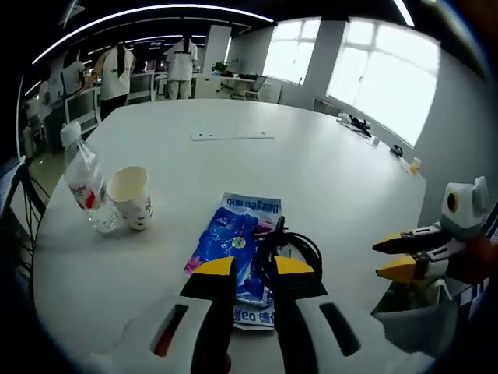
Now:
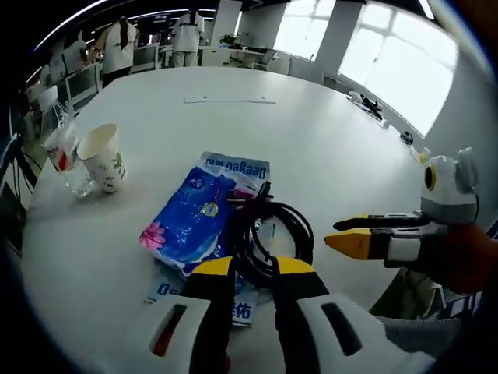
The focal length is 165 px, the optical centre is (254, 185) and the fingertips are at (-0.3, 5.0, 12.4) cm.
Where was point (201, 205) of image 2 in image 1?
[231, 239]
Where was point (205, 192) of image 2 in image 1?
[232, 228]
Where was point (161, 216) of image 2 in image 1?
[198, 251]
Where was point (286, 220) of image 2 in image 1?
[299, 246]
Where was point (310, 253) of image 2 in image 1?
[320, 270]
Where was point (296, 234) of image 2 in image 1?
[307, 256]
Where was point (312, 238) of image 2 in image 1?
[320, 258]
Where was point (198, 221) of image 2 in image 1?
[230, 253]
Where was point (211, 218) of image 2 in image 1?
[240, 250]
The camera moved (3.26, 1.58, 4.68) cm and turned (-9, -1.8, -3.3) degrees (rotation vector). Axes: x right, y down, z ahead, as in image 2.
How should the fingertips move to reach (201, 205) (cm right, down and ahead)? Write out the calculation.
Match in image 1: (231, 239)
Lens distortion: small
Corrected for the turn = (231, 239) rotated by (9, 1.8, 3.3) degrees = (235, 210)
Parallax in x = 235 - 201 = 34 px
Pixels from centre = 235 - 254 = -19 px
Depth = (focal length * move right - pixels from centre * move ahead) / parallax = (165 * 3.26 - (-19) * 4.68) / 34 = (537.9 - (-88.92)) / 34 = 626.82 / 34 = 18.4 cm
Right of the camera ~ -6.1 cm
Down from the camera ~ 2.3 cm
Offset = (right, down, depth) - fingertips = (-6.1, 2.3, 18.4) - (-0.3, 5.0, 12.4) = (-5.8, -2.7, 6.0) cm
Between the fingers? no
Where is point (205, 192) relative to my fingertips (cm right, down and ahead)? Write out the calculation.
Match in image 1: (232, 228)
Lens distortion: small
Corrected for the turn = (232, 228) rotated by (9, 1.8, 3.3) degrees = (236, 200)
Parallax in x = 236 - 205 = 31 px
Pixels from centre = 236 - 254 = -18 px
Depth = (focal length * move right - pixels from centre * move ahead) / parallax = (165 * 3.26 - (-18) * 4.68) / 31 = (537.9 - (-84.24)) / 31 = 622.14 / 31 = 20.1 cm
Right of the camera = (x - centre x) * depth / focal length = (205 - 254) * 20.1 / 165 = -6.0 cm
Down from the camera = (y - centre y) * depth / focal length = (192 - 185) * 20.1 / 165 = 0.9 cm
Offset = (right, down, depth) - fingertips = (-6.0, 0.9, 20.1) - (-0.3, 5.0, 12.4) = (-5.7, -4.1, 7.7) cm
Between the fingers? no
